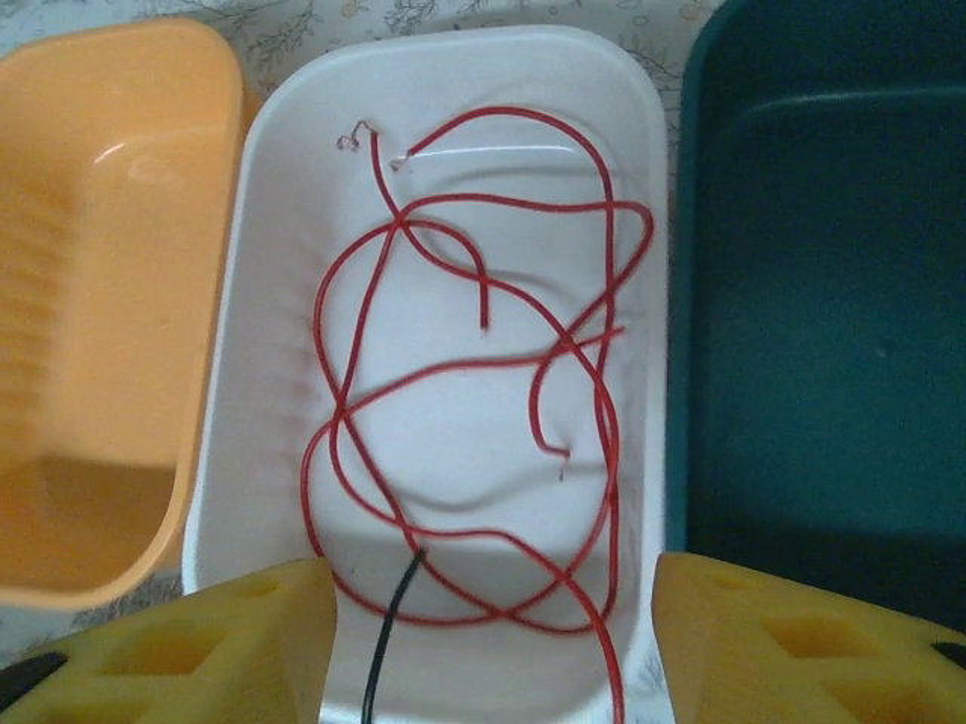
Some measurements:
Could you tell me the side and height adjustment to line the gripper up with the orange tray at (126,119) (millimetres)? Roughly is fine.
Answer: Left: 190 mm; up: 57 mm
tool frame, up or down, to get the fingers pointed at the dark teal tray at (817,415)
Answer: Down
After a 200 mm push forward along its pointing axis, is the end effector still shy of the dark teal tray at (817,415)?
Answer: No
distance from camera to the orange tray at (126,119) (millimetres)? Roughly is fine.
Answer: Approximately 308 mm
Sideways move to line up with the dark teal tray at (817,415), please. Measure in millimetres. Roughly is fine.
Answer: Right: 128 mm
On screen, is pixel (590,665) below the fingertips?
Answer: Yes
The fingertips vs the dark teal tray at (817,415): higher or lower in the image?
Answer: Lower
